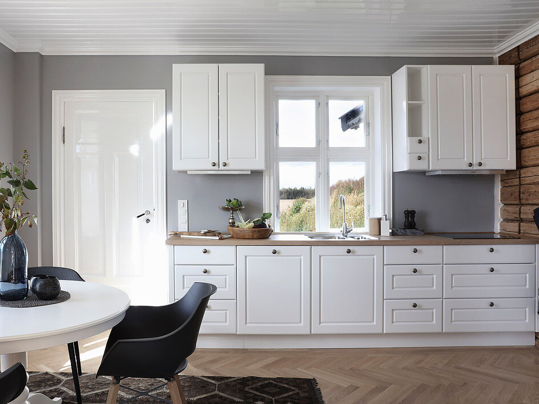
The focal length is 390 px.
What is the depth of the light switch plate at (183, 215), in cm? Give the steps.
Opposite edges: (183, 199), (183, 231)
Real size: about 28.8 cm
Size in pixels = 231 - 199 = 32 px
Distance from the camera = focal length * real size / size in pixels = 390 * 28.8 / 32 = 351.0 cm
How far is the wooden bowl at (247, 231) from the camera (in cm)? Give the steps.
Opposite edges: (228, 232), (272, 233)
Real size: about 35.0 cm
Size in pixels = sqrt((272 - 228)^2 + (233 - 232)^2) = 44 px
Distance from the camera = focal length * real size / size in pixels = 390 * 35.0 / 44 = 310.2 cm
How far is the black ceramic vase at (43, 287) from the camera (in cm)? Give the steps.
Opposite edges: (30, 287), (60, 287)
Real size: about 13.9 cm
Size in pixels = 60 - 30 = 30 px
Distance from the camera = focal length * real size / size in pixels = 390 * 13.9 / 30 = 180.7 cm
